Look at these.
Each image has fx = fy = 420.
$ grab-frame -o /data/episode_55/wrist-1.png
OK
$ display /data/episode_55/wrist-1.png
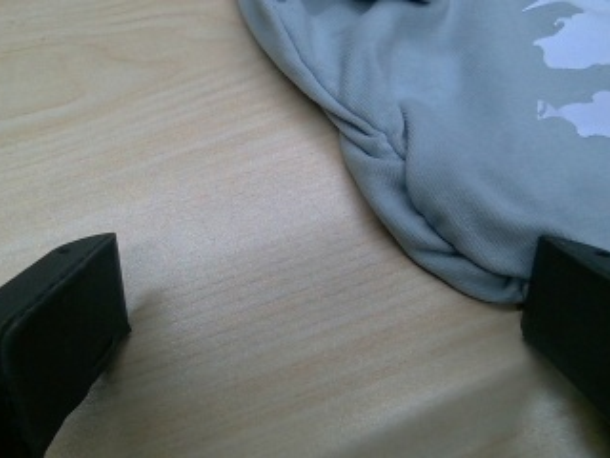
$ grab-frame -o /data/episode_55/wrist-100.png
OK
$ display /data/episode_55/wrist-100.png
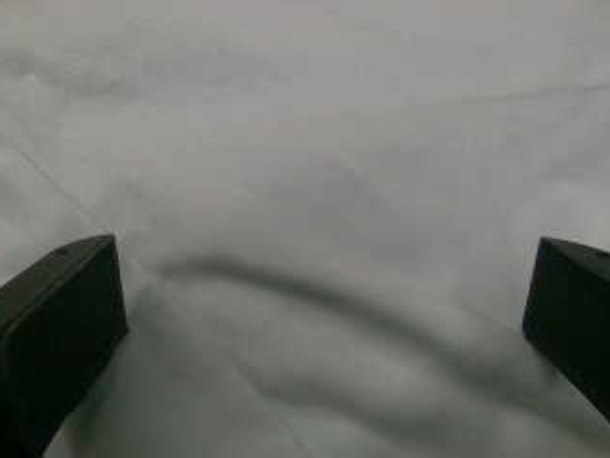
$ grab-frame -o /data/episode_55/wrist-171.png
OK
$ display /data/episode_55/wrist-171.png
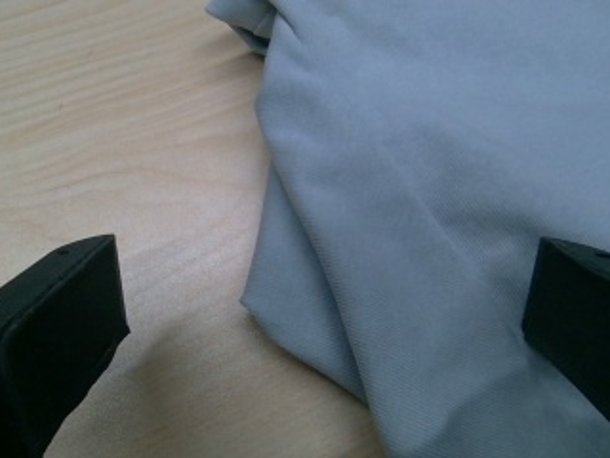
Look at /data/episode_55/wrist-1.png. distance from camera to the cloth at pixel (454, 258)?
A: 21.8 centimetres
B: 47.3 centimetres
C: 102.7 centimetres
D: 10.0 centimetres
D
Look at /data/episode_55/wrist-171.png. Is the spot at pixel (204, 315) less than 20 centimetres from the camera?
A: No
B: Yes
B
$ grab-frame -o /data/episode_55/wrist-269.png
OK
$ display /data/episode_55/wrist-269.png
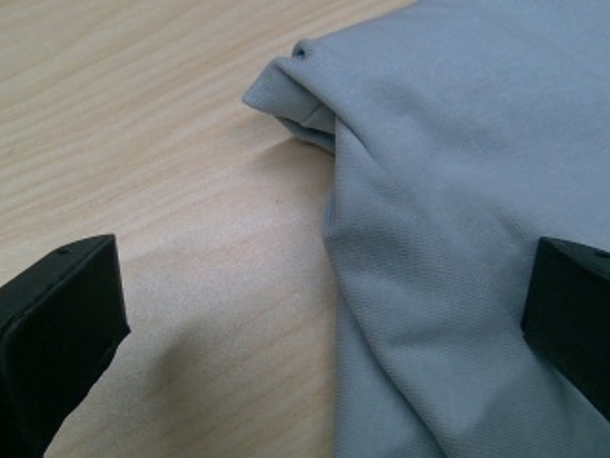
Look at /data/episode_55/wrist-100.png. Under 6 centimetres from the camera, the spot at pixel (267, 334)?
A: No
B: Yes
A
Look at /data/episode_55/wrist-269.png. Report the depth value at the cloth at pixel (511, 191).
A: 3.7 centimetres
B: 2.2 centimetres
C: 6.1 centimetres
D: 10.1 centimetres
D
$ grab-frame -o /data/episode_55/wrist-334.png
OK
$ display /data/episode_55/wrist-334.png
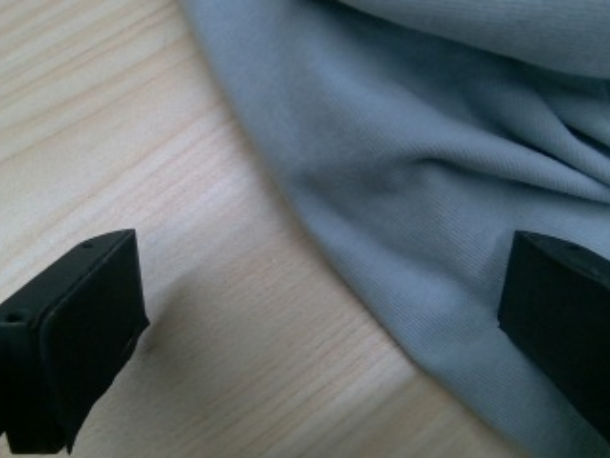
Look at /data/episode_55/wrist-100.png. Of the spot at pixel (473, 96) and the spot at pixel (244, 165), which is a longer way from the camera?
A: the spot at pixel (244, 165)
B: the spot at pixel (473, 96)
B
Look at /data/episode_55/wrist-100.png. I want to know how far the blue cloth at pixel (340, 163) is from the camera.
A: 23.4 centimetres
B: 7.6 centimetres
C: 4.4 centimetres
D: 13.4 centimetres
D
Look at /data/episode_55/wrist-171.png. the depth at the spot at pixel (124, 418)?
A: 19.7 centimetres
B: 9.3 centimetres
B
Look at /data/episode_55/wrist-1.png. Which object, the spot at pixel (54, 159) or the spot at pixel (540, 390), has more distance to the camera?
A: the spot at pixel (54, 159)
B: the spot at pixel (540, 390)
A
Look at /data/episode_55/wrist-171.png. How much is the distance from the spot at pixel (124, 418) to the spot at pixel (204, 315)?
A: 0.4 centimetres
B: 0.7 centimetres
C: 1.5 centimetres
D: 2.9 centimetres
D
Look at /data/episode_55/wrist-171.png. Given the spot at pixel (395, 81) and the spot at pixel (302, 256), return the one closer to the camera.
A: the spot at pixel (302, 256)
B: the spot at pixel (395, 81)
A
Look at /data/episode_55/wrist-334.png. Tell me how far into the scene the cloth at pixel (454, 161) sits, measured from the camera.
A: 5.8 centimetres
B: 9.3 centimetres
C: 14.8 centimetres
B
